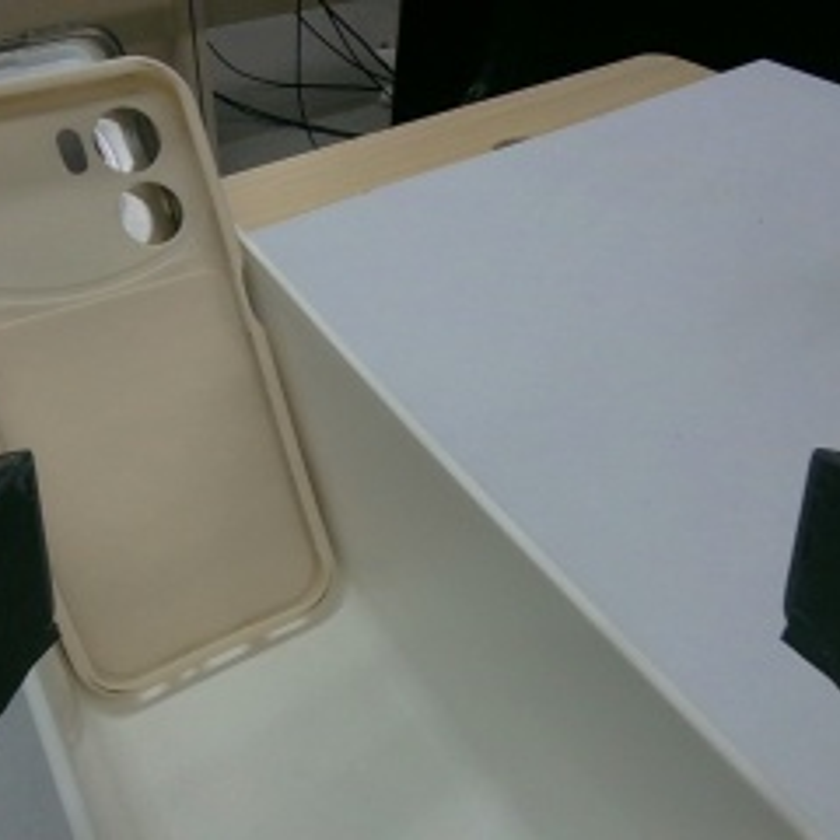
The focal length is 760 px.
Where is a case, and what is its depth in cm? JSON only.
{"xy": [113, 369], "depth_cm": 21.5}
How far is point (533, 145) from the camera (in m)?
0.486
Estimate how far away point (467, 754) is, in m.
0.213
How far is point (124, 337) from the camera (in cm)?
21.5
